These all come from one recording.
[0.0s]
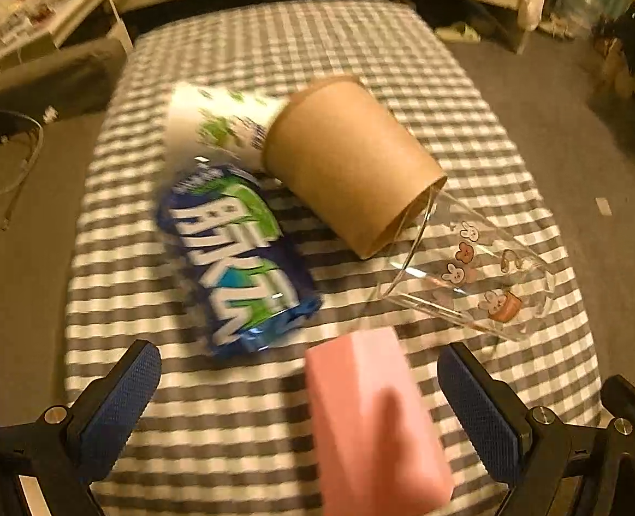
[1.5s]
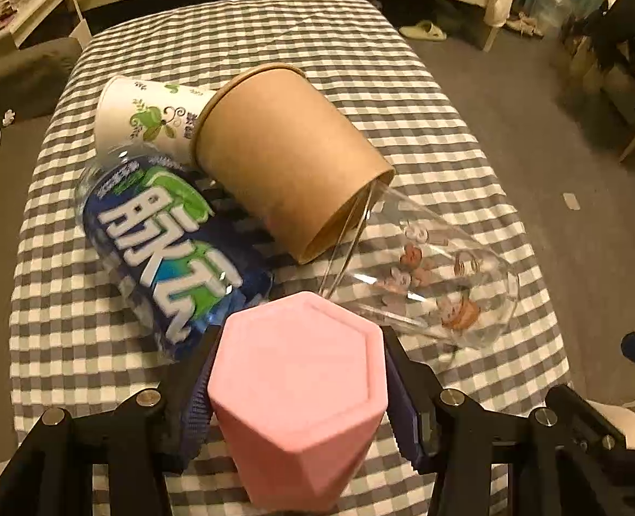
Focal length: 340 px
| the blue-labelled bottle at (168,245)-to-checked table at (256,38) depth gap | 169 millimetres |
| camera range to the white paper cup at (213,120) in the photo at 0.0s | 194 millimetres |
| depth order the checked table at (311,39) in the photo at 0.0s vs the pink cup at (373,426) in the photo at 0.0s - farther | The checked table |
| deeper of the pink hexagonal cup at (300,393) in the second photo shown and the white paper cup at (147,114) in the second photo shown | The white paper cup |
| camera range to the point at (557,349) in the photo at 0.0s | 193 millimetres |
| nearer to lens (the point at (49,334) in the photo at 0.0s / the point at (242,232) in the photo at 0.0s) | The point at (242,232) in the photo at 0.0s |
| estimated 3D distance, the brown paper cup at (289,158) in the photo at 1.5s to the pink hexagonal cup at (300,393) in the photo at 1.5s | 105 millimetres |
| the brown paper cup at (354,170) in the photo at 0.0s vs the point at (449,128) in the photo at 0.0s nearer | The brown paper cup at (354,170) in the photo at 0.0s |
